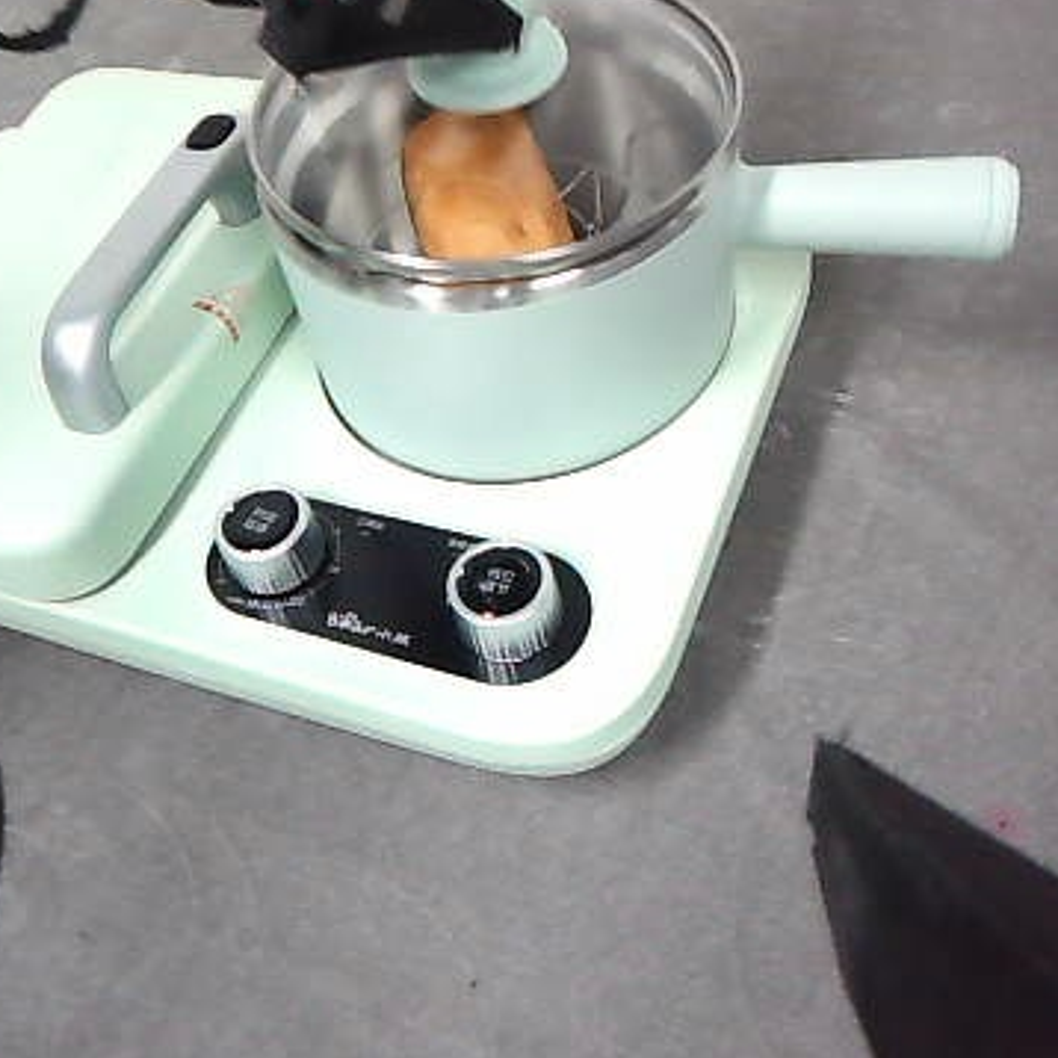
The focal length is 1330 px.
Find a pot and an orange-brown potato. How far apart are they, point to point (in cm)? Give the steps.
Pot: at (515, 367), depth: about 40.3 cm
Orange-brown potato: at (483, 196), depth: about 41.6 cm
Gap in the image plane: about 5.5 cm
Depth gap = 41.6 - 40.3 = 1.3 cm
Distance = sqrt(gap in the image plane^2 + depth gap^2) = sqrt(5.5^2 + 1.3^2) = 5.7 cm
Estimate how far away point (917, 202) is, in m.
0.404
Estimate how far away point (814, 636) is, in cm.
44.9
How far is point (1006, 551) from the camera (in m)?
0.455
